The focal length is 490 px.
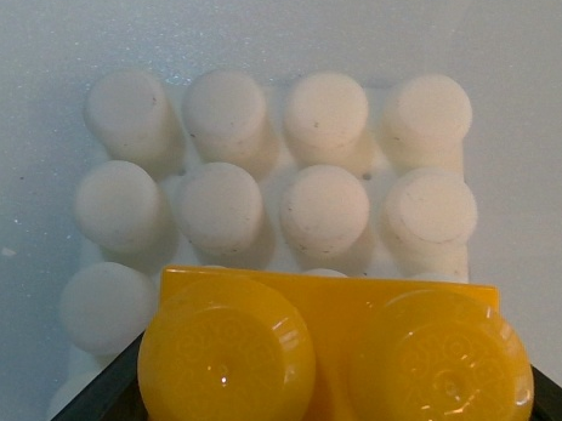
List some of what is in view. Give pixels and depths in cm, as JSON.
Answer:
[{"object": "yellow block", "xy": [330, 368], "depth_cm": 7.9}]

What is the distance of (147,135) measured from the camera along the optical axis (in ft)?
0.491

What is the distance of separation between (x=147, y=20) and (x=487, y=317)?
0.565 ft

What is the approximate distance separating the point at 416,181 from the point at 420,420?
0.087 metres

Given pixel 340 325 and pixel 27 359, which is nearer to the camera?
pixel 340 325

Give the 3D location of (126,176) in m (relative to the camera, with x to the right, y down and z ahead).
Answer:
(-0.046, -0.010, 0.144)

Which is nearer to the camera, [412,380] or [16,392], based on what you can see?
[412,380]

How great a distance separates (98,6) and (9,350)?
0.134 meters

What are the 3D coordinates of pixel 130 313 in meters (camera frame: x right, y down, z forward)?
(-0.042, 0.029, 0.134)

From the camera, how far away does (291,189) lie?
0.465ft

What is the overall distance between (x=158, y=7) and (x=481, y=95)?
0.128 m

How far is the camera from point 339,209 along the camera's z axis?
13.9cm

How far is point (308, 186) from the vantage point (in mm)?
141

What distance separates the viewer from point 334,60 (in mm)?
186

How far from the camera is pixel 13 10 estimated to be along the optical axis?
7.62 inches

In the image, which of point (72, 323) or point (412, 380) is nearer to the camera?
point (412, 380)

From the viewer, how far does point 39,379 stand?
0.156 metres

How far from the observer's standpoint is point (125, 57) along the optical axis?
18.8cm
